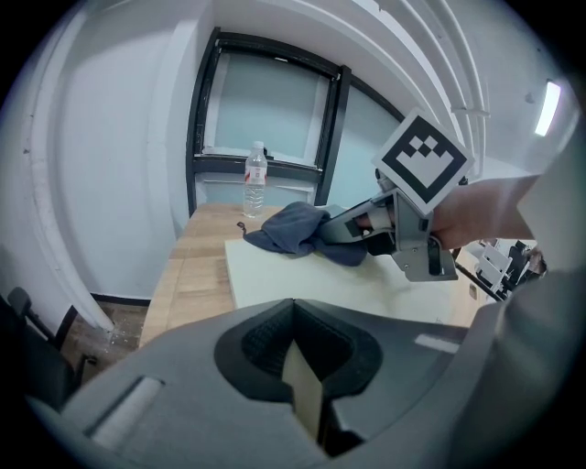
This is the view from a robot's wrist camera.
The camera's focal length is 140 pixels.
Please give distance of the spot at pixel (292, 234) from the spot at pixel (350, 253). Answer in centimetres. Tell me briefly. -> They're about 7.7 cm apart.
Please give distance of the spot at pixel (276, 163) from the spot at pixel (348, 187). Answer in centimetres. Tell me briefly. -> They're about 69.9 cm apart.
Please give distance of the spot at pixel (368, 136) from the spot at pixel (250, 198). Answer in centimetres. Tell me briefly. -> They're about 128.8 cm apart.
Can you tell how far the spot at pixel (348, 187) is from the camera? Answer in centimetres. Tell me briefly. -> 117.6 cm from the camera.
